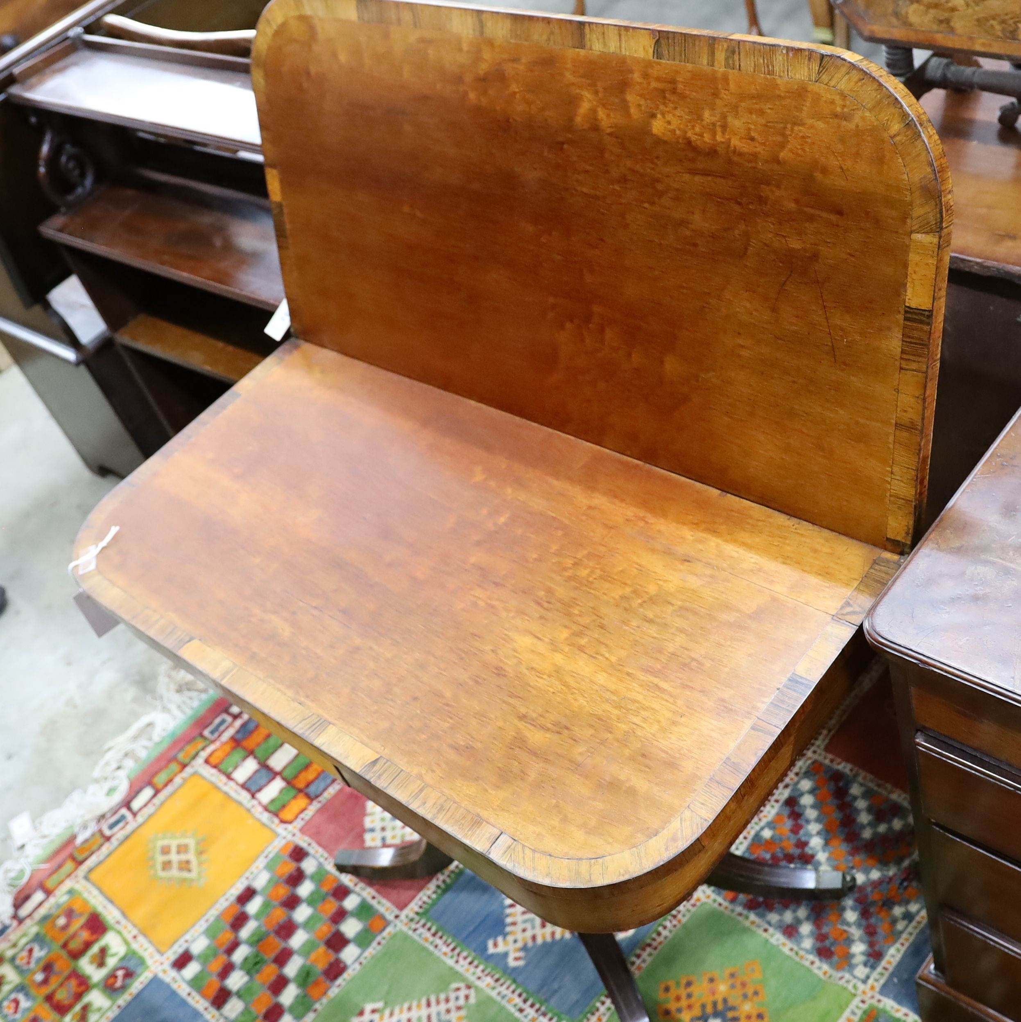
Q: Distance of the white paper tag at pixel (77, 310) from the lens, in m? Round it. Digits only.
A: 2.4
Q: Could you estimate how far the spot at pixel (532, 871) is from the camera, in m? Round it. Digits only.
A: 1.2
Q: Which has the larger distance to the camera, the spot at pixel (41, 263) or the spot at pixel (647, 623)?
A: spot at pixel (41, 263)
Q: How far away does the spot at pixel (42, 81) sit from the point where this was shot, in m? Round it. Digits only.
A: 2.0
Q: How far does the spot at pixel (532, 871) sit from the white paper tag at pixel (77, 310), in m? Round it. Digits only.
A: 1.5
